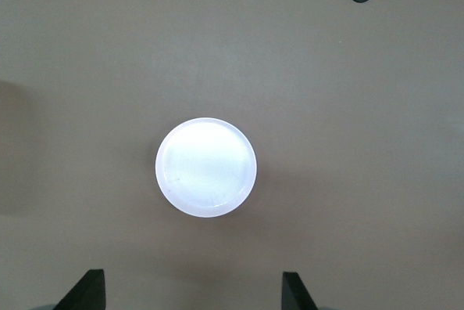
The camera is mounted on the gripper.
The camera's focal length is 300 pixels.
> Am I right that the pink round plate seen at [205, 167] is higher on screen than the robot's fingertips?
yes
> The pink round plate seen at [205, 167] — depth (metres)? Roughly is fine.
around 0.56 m
